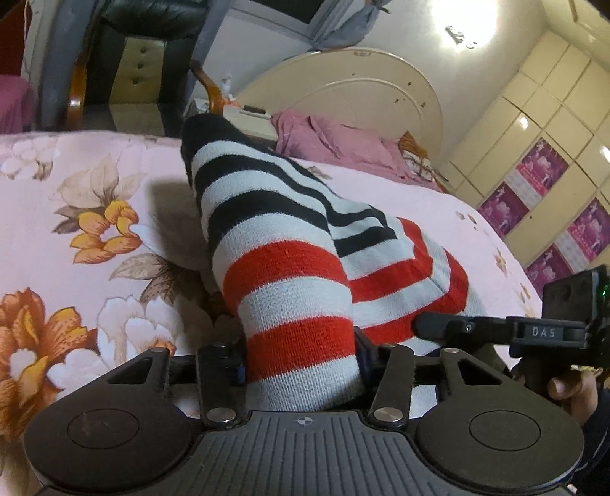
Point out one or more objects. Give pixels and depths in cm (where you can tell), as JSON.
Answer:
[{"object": "small knit garment", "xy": [282, 267]}, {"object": "cream round headboard", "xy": [343, 95], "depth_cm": 158.6}, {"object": "pink flowered bed sheet", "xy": [76, 229], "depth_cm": 16.0}, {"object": "black chair", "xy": [144, 57], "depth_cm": 74.7}]

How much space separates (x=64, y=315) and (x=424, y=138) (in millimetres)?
2690

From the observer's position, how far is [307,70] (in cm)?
134.8

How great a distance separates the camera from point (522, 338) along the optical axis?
0.142 metres

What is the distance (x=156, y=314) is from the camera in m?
0.164

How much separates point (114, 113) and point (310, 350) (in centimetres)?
115.2

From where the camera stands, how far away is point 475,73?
68.58 inches

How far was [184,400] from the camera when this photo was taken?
0.400 feet

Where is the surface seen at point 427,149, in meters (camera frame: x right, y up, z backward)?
(1.156, 1.094, -2.358)

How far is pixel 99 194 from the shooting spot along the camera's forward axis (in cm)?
18.8

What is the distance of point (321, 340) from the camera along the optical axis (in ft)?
0.327

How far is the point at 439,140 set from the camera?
2.318 meters

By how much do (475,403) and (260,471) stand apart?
0.057 metres

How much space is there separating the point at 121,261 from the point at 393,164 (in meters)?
1.985

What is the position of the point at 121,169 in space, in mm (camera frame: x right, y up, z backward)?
(-170, 88, -212)

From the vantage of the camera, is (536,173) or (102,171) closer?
(102,171)

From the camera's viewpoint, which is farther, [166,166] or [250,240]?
[166,166]

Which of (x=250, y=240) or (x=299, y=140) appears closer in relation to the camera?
(x=250, y=240)
